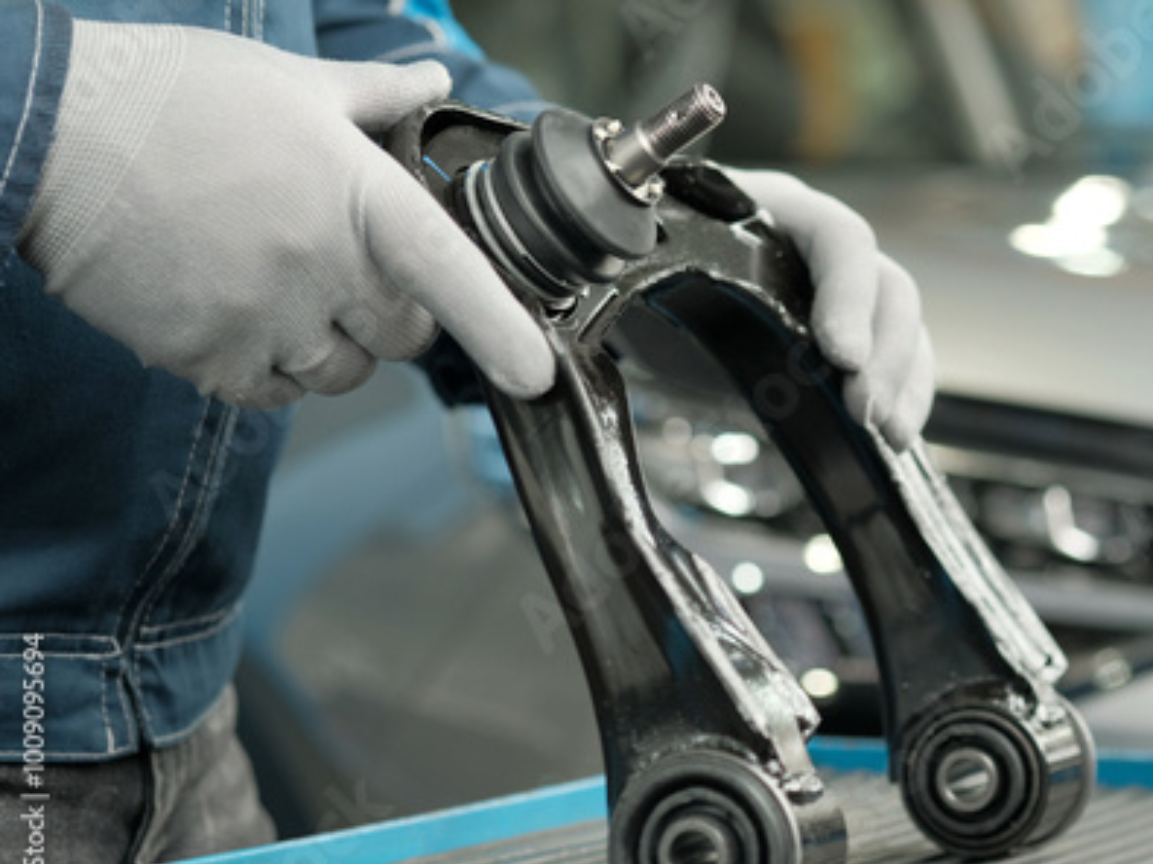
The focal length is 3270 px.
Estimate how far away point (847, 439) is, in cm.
129.4
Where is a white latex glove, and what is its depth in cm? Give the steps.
Location: (255, 220)
Endpoints: (56, 126), (553, 366)
Apparent span = sqrt((553 - 56)^2 + (366 - 126)^2) = 552 px
Actual span: about 18.7 cm
Depth = focal length * actual span / apparent span = 3270 * 18.7 / 552 = 110.8 cm
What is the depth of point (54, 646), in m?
1.28
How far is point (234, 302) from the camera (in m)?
1.13
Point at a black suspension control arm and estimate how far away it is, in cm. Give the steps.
Location: (672, 608)
Endpoints: (480, 112), (958, 853)
Apparent span = sqrt((958 - 480)^2 + (853 - 112)^2) = 882 px
Actual span: about 30.4 cm
Depth = focal length * actual span / apparent span = 3270 * 30.4 / 882 = 112.7 cm
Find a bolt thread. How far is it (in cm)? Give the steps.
Location: (664, 132)
Endpoints: (617, 167), (719, 94)
Apparent span = sqrt((719 - 617)^2 + (167 - 94)^2) = 125 px
Actual span: about 4.2 cm
Depth = focal length * actual span / apparent span = 3270 * 4.2 / 125 = 109.9 cm
